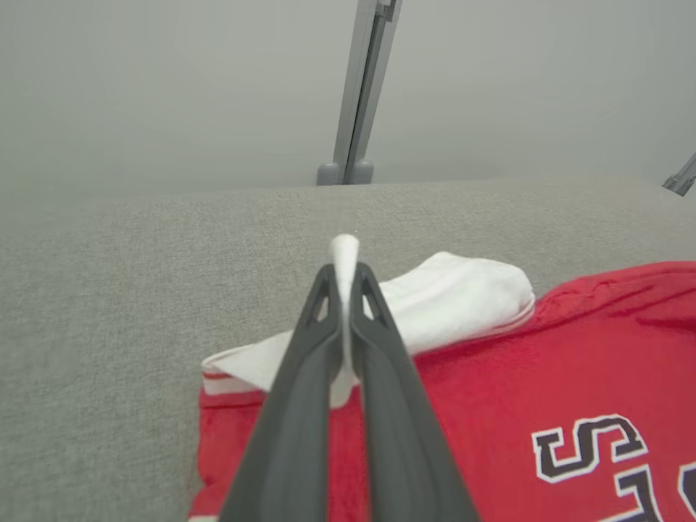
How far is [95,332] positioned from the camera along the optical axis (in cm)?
18.6

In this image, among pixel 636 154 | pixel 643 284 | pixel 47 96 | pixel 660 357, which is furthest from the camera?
pixel 636 154

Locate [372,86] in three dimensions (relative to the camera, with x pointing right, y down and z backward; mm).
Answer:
(40, -281, -559)

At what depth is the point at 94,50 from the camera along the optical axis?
418mm

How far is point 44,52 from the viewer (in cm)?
40.5

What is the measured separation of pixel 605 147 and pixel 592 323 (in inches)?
30.86

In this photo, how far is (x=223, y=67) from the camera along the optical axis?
472 mm

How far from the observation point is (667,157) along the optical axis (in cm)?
89.9

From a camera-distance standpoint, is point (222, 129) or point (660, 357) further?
point (222, 129)

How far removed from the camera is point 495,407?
0.610 ft

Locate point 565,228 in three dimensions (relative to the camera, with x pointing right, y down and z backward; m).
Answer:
(0.218, -0.033, -0.347)

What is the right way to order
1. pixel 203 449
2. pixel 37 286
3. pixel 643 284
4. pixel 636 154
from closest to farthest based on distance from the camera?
pixel 203 449, pixel 37 286, pixel 643 284, pixel 636 154

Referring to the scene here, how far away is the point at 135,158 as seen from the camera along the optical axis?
1.712 ft

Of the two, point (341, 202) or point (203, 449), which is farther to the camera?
point (341, 202)

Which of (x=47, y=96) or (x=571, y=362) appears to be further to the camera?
(x=47, y=96)

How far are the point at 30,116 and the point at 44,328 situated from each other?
0.43 metres

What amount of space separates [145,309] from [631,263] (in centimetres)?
39.2

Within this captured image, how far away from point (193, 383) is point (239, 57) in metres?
0.45

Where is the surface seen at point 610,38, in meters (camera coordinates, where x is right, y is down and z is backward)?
(0.484, -0.410, -0.609)

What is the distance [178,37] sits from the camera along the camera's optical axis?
0.43m

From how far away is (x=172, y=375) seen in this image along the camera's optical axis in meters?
0.17

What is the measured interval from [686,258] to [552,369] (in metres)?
0.27

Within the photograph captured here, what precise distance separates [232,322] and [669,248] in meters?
0.43
